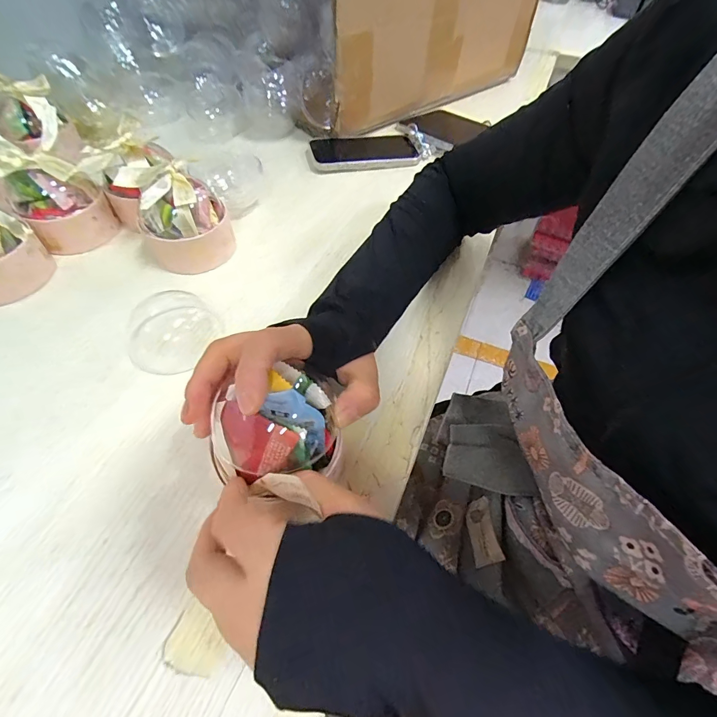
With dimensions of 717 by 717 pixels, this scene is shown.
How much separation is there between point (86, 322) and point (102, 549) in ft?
0.666

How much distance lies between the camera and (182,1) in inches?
23.12

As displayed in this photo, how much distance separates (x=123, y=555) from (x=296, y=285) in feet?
0.851

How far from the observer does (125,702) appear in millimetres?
196

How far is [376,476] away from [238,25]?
71.4 cm

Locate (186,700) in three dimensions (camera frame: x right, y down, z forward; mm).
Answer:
(-89, 178, 197)

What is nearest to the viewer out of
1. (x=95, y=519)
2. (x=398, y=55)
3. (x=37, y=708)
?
(x=37, y=708)

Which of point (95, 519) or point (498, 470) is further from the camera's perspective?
point (498, 470)

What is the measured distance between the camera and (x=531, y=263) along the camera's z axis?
1.417m

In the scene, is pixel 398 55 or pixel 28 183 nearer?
pixel 28 183

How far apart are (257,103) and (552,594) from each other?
0.687 metres

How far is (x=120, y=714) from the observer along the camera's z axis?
0.193 m

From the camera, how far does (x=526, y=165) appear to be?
332mm

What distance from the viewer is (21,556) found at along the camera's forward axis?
0.234 metres

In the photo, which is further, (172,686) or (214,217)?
(214,217)

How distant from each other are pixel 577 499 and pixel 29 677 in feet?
1.031

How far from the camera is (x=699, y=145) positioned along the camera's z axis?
174mm

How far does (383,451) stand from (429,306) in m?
0.158

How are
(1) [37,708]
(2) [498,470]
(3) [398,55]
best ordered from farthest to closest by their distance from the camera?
(3) [398,55] > (2) [498,470] > (1) [37,708]

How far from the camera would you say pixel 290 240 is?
1.382 feet

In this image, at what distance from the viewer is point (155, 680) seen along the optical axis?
20.1 centimetres

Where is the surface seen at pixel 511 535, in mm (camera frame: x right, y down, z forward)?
(132, 153, 326)

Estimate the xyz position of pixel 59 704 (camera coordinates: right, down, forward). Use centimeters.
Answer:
(-15.4, 17.8, 19.4)
